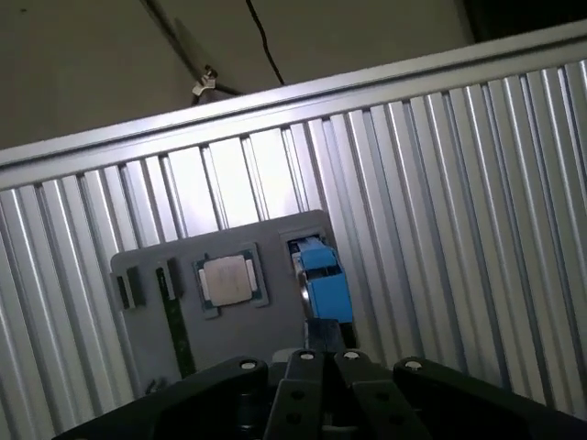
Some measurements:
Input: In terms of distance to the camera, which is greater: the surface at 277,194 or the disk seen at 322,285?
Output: The surface at 277,194 sits farther back.
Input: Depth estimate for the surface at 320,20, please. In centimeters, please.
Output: Close to 108.8 cm.
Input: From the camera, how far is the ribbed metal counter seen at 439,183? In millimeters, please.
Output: I'd estimate 350 mm.
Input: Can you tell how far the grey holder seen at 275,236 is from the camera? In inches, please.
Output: 13.2 in.
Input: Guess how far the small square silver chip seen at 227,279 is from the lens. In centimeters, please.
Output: 32.2 cm.
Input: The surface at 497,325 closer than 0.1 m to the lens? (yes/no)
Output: No
